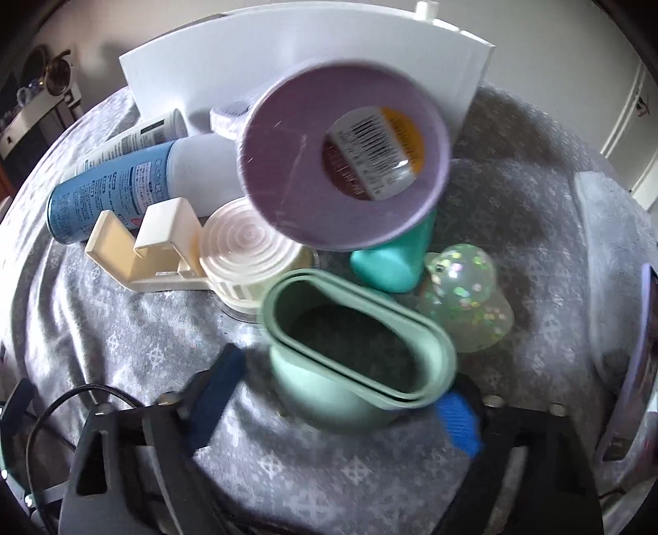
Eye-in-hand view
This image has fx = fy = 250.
Query: Distance of the teal bottle at x=391, y=264 from the lens? Roughly is fine. Reply in plain English.
Result: 98 mm or so.
Query: When you look at this photo, can you tell me which of the two, the cream suction hook at x=198, y=251 or the surface at x=475, y=173, is positioned farther away from the camera that took it? Reply in plain English.
Result: The surface at x=475, y=173.
Query: In terms of distance from the camera, by what margin does the pale green oval holder at x=354, y=354 exceed the surface at x=470, y=396? Roughly is fine. Reply in plain English.
Result: Looks like 37 mm.
Query: What's the camera's distance to the blue spray can at x=119, y=185? Roughly is fine. Reply in plain English.
Result: It's 113 mm away.
Query: Am I right that the surface at x=435, y=230 is closer to the camera than the surface at x=488, y=315, or not?
Result: nope
Query: closest to cam between the surface at x=456, y=96 and the surface at x=165, y=390? Reply in plain English.
Result: Going with the surface at x=165, y=390.
